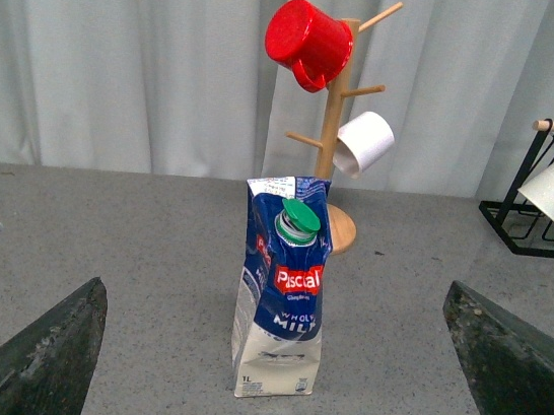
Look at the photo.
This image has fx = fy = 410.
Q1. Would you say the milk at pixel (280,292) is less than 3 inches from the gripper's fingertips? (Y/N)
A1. N

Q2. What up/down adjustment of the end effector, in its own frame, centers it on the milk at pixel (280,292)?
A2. down 4.7 inches

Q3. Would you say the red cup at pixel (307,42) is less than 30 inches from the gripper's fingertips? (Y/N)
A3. Y

